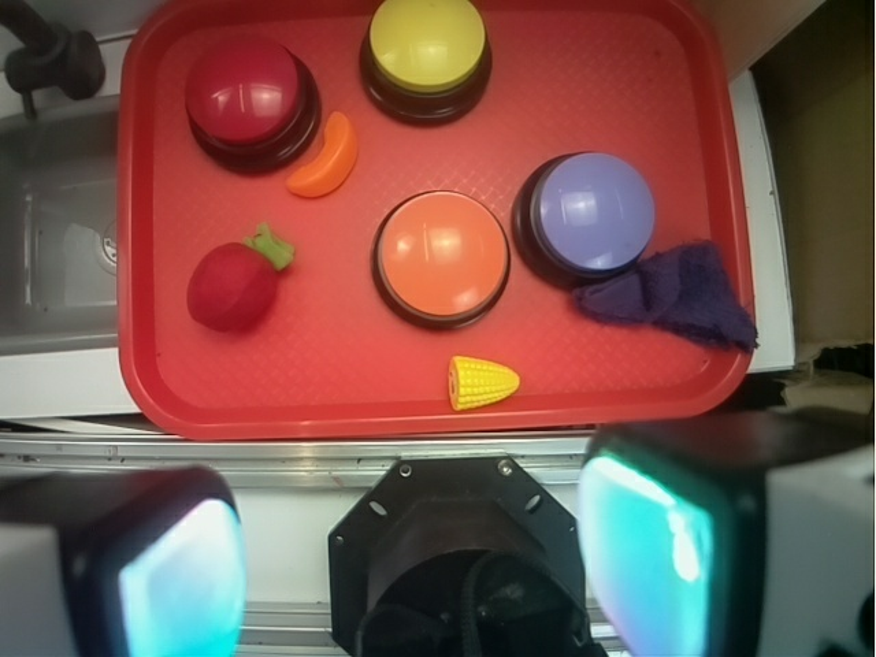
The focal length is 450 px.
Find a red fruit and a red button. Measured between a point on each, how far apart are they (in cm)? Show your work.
Red fruit: pixel (234, 286), depth ≈ 25.3 cm
Red button: pixel (249, 100), depth ≈ 26.0 cm
Difference across the image ≈ 11.1 cm
Depth difference = 26.0 - 25.3 = 0.7 cm
Distance = sqrt(difference across the image^2 + depth difference^2) = sqrt(11.1^2 + 0.7^2) = 11.1 cm
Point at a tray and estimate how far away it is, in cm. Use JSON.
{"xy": [412, 397], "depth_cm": 29.0}
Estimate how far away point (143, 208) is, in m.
0.286
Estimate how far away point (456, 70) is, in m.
0.266
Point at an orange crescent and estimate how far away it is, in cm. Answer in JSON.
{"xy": [330, 156], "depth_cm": 28.0}
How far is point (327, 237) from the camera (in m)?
0.293
